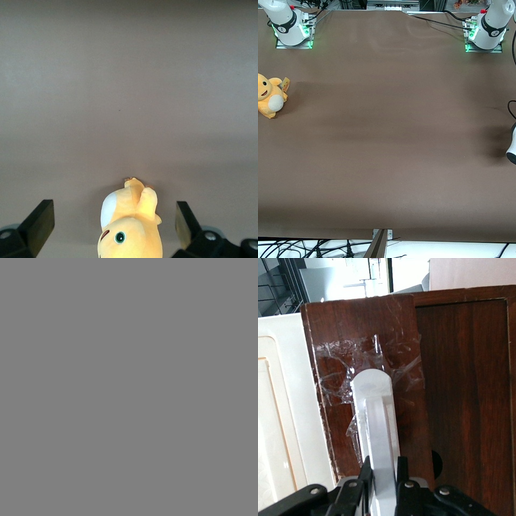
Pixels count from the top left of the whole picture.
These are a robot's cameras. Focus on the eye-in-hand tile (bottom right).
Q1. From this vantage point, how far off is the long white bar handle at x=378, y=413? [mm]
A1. Its depth is about 141 millimeters.

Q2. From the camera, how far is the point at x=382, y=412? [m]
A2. Roughly 0.141 meters from the viewpoint.

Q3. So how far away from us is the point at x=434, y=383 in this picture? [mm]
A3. It's roughly 213 millimeters from the lens.

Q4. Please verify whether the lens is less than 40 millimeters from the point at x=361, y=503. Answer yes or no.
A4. No

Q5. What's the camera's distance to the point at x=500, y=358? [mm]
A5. I'd estimate 214 millimeters.

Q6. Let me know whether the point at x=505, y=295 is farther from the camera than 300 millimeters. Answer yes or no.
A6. No

